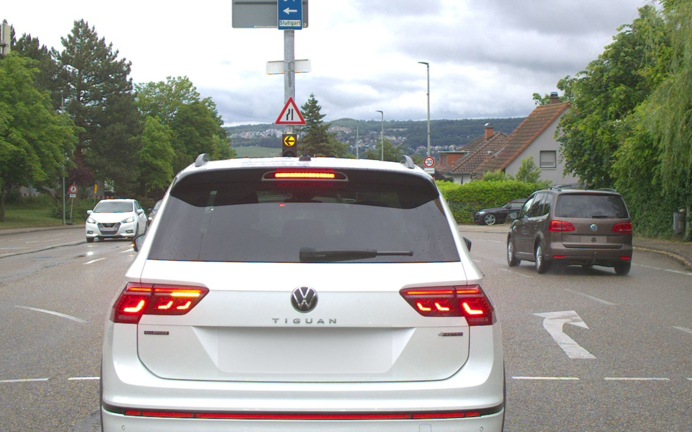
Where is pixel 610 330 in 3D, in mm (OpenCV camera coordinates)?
(2952, 1269, 15320)

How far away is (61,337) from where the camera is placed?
14465 millimetres

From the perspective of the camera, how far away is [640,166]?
44.1 m

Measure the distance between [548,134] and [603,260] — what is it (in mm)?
56156

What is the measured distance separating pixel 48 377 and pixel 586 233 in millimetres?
15125

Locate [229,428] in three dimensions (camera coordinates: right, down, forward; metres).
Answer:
(-0.47, 0.84, 5.49)

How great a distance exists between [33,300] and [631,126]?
27.6 metres

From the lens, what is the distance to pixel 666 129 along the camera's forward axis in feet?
115

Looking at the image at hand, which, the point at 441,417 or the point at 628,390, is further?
the point at 628,390

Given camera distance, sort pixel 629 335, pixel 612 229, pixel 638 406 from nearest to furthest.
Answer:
pixel 638 406, pixel 629 335, pixel 612 229

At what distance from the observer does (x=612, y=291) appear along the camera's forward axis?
21.4 meters

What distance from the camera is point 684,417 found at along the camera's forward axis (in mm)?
9512

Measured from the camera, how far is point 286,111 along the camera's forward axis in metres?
35.5

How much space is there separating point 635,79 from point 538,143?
32.0 meters

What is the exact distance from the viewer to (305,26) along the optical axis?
117 feet

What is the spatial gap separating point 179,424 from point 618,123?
141 feet

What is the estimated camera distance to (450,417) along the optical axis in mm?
5584

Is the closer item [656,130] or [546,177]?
[656,130]

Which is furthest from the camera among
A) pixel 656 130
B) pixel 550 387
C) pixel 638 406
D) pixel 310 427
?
pixel 656 130

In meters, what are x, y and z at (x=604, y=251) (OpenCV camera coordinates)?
(4.63, 0.63, 24.57)

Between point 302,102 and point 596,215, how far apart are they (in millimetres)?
12115

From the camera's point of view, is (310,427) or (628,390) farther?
(628,390)

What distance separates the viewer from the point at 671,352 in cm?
1319
